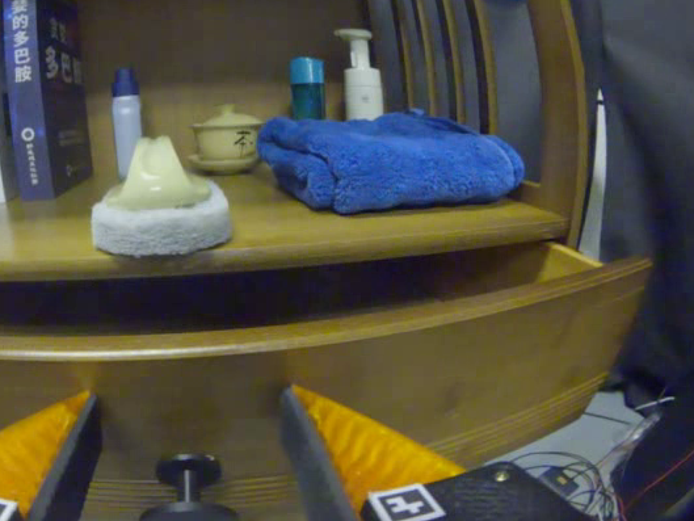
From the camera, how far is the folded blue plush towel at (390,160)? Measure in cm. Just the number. 26.4
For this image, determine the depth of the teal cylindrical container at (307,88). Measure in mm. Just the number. 435
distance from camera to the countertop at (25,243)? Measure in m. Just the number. 0.199
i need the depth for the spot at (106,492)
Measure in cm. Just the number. 13.2
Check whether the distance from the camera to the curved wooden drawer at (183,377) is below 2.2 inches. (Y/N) N
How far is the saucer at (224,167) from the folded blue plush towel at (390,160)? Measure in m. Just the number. 0.215
